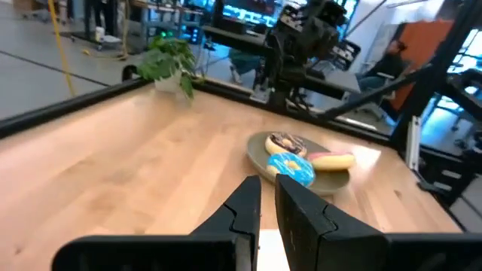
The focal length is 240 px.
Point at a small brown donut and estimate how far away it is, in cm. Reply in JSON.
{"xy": [282, 142], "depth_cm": 48.7}
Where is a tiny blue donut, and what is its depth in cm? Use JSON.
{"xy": [287, 164], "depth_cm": 41.6}
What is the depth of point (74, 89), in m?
2.491
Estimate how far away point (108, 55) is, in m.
3.796
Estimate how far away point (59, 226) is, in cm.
25.3
